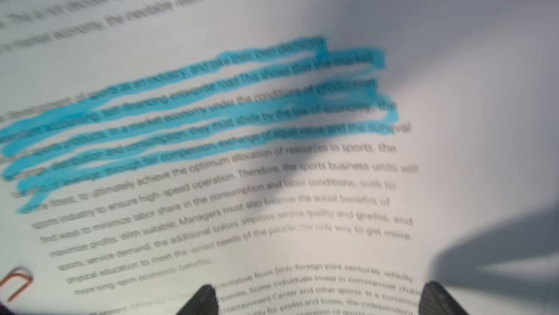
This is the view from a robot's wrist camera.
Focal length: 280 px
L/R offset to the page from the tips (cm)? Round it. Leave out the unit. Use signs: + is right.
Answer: -2
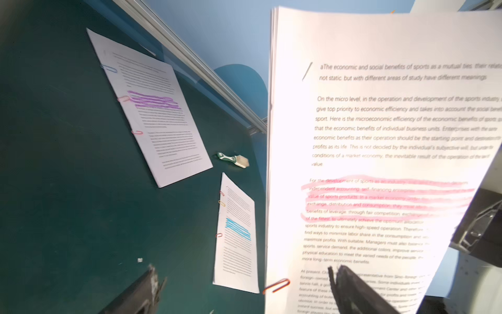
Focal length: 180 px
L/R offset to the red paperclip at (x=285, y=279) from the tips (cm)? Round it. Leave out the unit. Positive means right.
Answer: +4
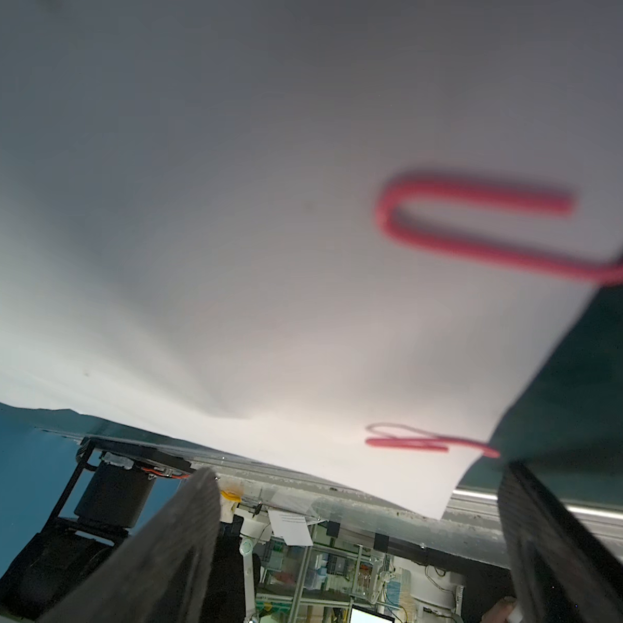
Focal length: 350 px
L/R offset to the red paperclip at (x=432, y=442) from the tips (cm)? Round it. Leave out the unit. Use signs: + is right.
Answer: +2
